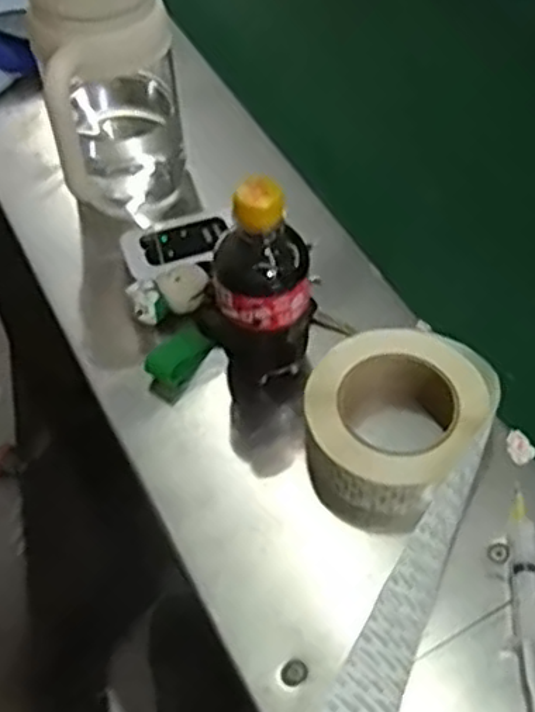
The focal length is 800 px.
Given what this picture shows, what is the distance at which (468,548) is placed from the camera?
51.0 cm

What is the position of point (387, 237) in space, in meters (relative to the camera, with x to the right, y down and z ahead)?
(0.139, -0.133, 0.893)

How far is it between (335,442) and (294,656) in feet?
0.446

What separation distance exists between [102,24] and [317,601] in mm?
411

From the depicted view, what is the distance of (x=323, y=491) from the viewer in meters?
0.532

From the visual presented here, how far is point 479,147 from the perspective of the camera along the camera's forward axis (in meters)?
0.866

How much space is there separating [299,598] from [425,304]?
47.7 cm

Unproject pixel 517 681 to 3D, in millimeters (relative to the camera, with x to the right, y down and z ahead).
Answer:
(148, 192, 453)

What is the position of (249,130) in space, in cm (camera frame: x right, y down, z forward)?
(-1.4, -23.3, 84.1)

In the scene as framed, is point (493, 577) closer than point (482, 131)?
Yes

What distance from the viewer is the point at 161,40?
0.597 meters

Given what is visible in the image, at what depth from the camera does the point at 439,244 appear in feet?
2.920

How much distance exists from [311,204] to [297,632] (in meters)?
0.508

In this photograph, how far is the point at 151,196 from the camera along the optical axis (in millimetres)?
708

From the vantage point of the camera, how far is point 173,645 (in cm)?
97.3

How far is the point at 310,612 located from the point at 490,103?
24.05 inches

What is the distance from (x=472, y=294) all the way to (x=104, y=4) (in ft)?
1.644

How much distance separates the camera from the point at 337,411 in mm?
537

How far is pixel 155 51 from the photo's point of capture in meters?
0.600
